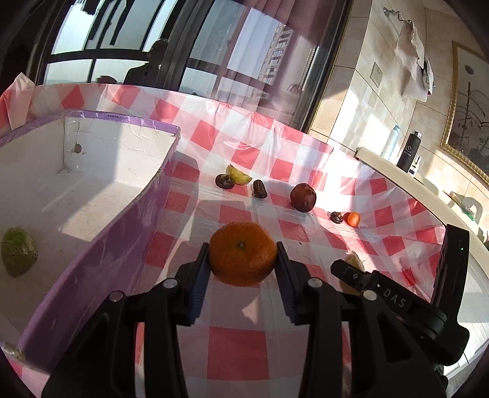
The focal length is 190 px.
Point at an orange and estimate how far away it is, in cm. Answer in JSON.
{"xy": [241, 249], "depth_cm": 9.8}
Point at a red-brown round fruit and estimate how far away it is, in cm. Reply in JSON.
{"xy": [303, 195], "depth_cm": 40.4}
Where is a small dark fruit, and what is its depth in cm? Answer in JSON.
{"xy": [225, 181], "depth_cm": 38.7}
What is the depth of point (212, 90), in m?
0.562
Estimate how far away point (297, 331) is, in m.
0.166
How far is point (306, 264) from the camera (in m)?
0.272
